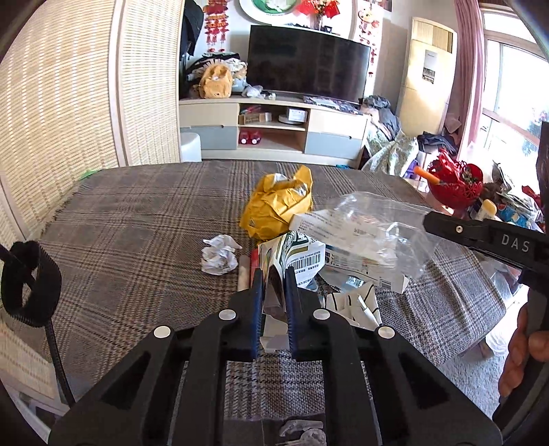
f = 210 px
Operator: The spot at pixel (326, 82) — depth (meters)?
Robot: The camera is 1.53 metres from the spot at pixel (326, 82).
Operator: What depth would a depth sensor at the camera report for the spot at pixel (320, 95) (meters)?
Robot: Maybe 1.60 metres.
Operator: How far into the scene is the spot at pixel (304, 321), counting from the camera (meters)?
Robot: That's 0.07 metres.
